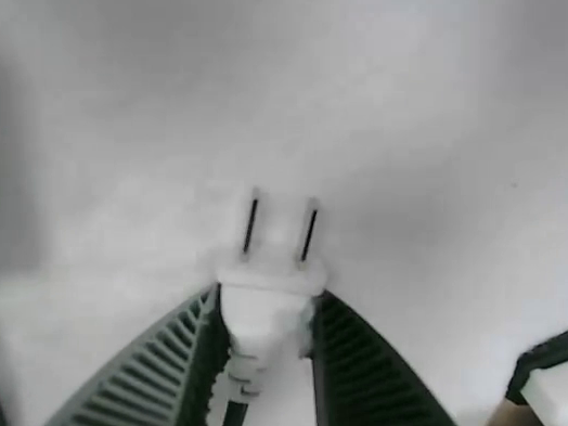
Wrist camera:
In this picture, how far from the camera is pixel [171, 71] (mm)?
About 98 millimeters from the camera.
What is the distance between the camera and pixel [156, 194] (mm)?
109 millimeters, roughly.
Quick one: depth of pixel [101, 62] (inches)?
That's 3.7 inches.
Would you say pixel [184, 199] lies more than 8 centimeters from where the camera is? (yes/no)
yes
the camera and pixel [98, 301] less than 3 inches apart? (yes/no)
no
